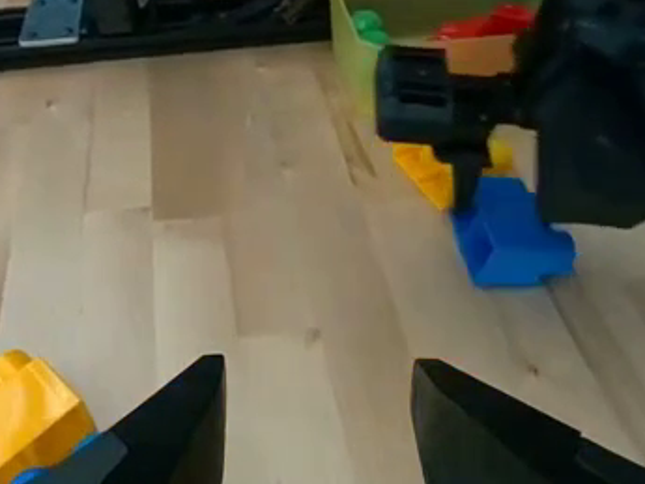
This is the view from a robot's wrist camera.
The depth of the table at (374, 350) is 346 millimetres.
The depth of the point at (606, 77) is 269 millimetres.
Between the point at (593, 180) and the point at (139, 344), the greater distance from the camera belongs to the point at (139, 344).
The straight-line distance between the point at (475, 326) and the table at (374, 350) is 62 millimetres.
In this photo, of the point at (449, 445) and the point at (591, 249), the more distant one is the point at (591, 249).
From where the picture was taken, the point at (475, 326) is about 362 millimetres away.
